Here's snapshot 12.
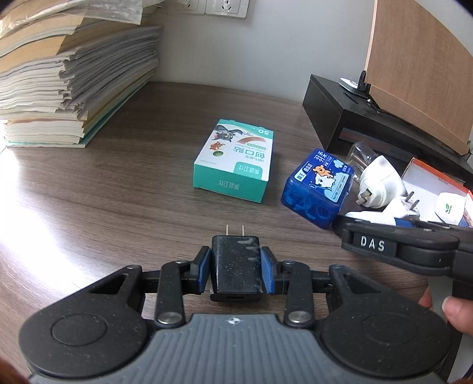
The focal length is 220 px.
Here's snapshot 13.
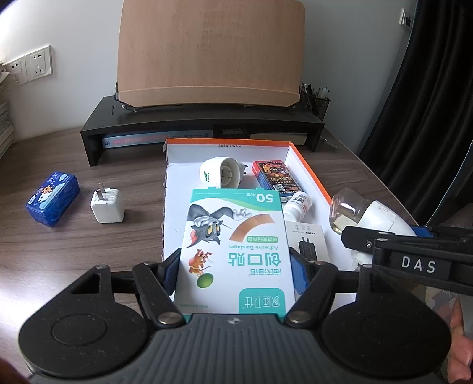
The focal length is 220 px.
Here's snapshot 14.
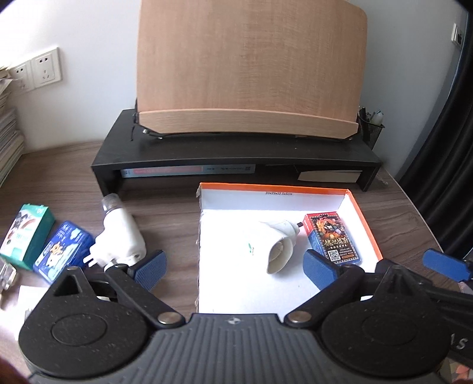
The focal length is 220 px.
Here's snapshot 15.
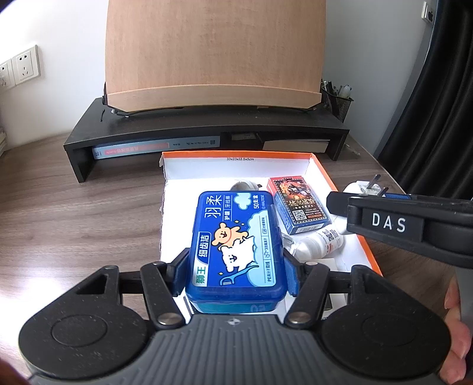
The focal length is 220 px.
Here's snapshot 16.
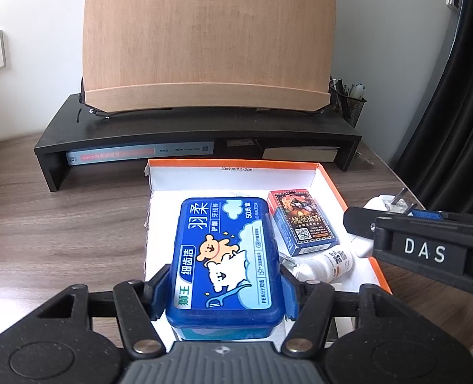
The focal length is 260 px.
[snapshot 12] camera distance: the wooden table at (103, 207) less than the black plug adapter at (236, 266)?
no

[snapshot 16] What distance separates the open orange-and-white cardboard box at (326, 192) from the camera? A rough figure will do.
13 inches

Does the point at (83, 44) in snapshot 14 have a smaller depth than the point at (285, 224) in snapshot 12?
no

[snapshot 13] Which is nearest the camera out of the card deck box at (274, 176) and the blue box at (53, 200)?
the blue box

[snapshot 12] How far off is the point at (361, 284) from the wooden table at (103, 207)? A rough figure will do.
8 inches

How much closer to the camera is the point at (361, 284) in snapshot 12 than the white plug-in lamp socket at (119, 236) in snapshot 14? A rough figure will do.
6 inches

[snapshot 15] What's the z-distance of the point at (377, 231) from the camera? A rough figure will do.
3 inches

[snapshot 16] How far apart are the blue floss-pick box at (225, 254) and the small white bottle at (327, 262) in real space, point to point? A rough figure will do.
6 inches

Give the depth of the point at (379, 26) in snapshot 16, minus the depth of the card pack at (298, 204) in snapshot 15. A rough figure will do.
7 inches

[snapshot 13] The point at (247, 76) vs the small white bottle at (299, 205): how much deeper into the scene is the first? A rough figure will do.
4 inches

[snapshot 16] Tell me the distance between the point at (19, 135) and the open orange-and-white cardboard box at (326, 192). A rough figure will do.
24 inches

